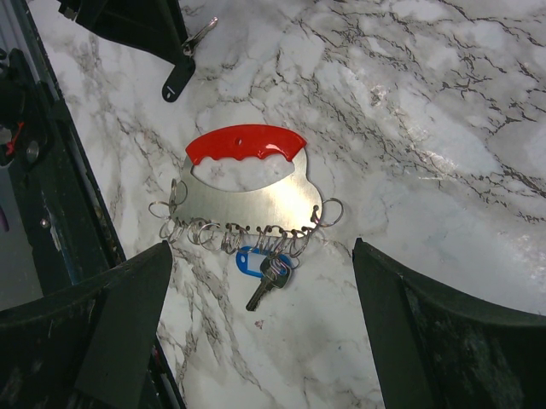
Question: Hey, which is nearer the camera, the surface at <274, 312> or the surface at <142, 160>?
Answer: the surface at <274, 312>

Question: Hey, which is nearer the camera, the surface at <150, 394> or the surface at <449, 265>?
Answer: the surface at <449, 265>

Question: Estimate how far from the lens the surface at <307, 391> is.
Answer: 23 centimeters

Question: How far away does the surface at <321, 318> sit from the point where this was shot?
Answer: 23 centimeters

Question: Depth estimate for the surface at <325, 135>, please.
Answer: 24 centimeters

